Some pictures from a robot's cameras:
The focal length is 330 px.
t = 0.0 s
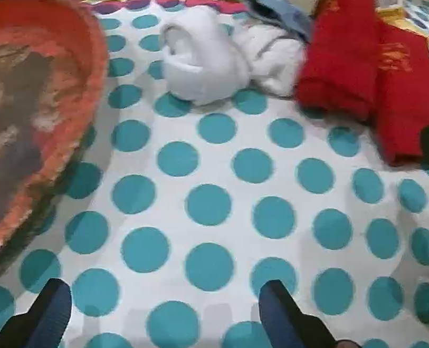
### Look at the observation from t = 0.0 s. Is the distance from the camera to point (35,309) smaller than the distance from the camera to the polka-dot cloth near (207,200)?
Yes.

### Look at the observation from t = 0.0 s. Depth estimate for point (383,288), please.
Roughly 0.149 m from the viewpoint.

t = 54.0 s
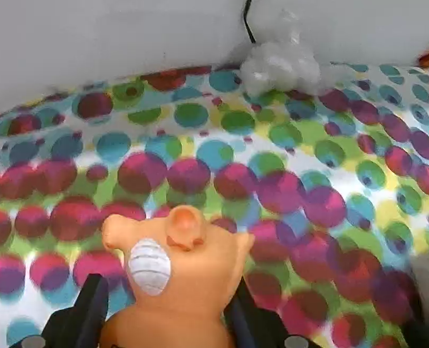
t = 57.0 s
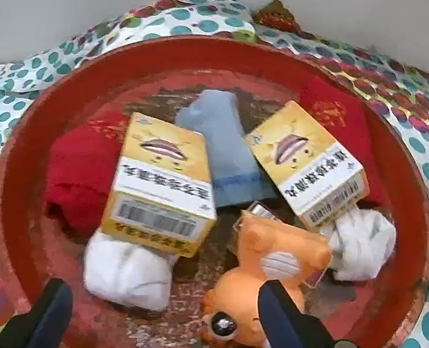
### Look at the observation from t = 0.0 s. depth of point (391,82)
The depth is 0.182 m.

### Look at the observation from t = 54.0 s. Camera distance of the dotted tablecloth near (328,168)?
Estimated at 0.210 m.

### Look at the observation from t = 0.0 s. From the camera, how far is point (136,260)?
Depth: 0.150 m.

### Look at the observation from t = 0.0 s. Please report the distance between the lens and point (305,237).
About 0.163 m.

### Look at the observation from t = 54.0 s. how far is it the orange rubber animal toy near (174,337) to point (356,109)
Around 0.224 m, point to point.

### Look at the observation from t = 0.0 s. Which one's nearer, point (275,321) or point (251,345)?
Point (275,321) is in front.

